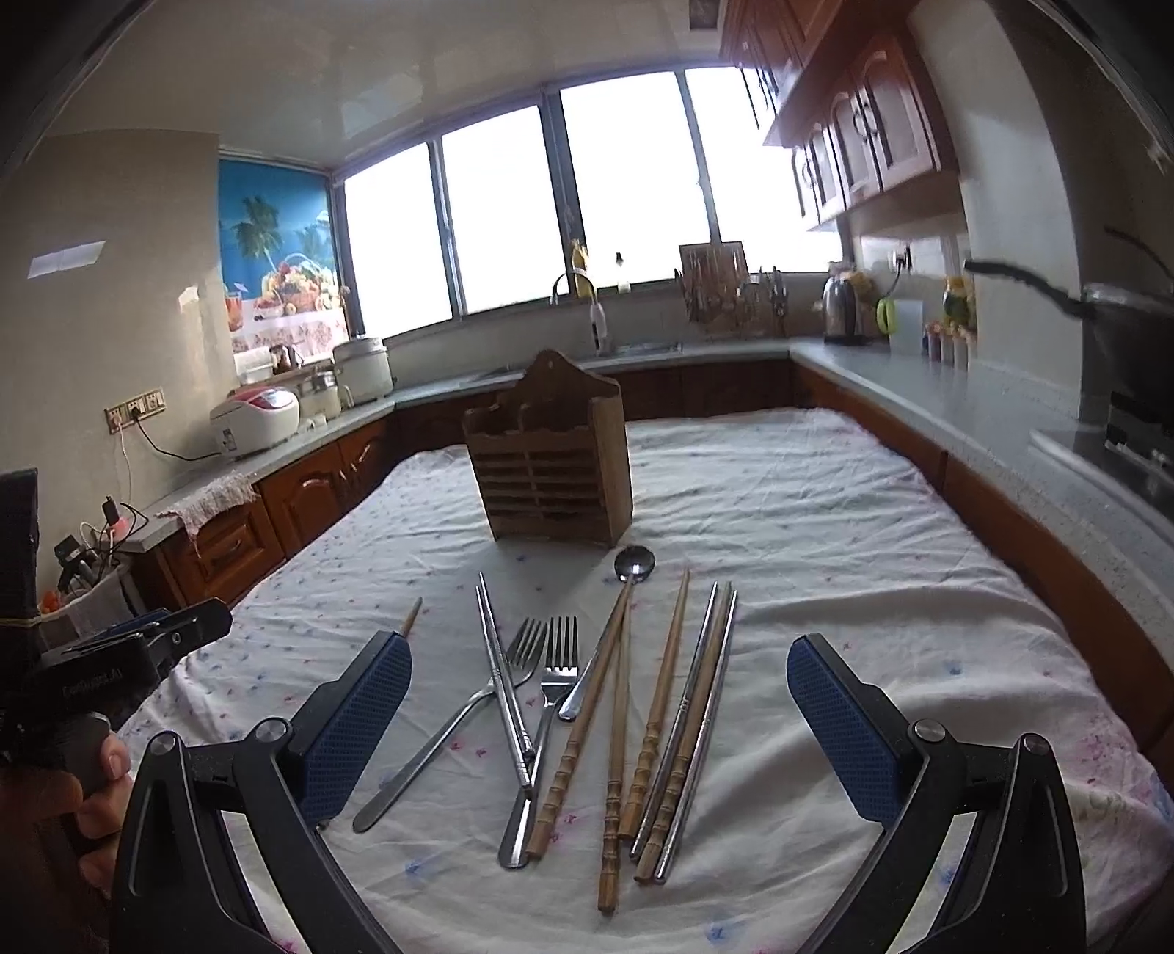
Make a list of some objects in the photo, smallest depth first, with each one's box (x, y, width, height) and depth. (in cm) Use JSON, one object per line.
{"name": "wooden chopstick", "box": [597, 603, 34, 311], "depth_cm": 14.1}
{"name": "wooden chopstick", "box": [635, 583, 97, 300], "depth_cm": 14.9}
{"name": "wooden chopstick", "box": [527, 580, 107, 279], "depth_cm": 16.3}
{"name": "wooden chopstick", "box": [619, 567, 71, 274], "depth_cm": 17.4}
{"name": "metal chopstick", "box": [630, 583, 88, 278], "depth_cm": 18.5}
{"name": "metal chopstick", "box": [476, 575, 57, 217], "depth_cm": 22.5}
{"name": "silver fork", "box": [497, 616, 82, 253], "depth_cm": 27.6}
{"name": "silver fork", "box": [352, 618, 194, 215], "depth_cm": 29.6}
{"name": "metal spoon", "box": [558, 545, 97, 177], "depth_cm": 37.5}
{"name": "wooden utensil holder", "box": [462, 350, 170, 196], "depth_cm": 41.3}
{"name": "white rice cooker", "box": [210, 385, 90, 73], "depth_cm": 114.3}
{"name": "electric kettle", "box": [823, 274, 42, 70], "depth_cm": 122.3}
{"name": "white rice cooker", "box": [333, 337, 60, 68], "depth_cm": 174.6}

